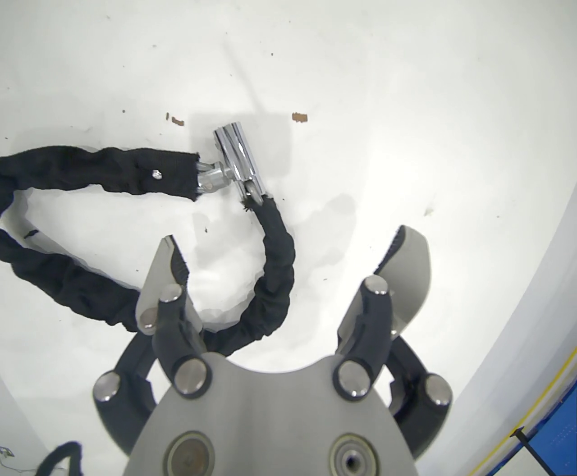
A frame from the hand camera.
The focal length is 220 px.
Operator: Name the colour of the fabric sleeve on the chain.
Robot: Black
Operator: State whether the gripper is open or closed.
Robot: The gripper is open, with its two fingers spread apart.
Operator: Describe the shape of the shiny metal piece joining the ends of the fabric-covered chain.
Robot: It is a short, straight cylinder-like bar.
Operator: Depth check: is the spot at pixel 234,438 in front of the lock at 239,160 from the camera's point of view?
Robot: Yes.
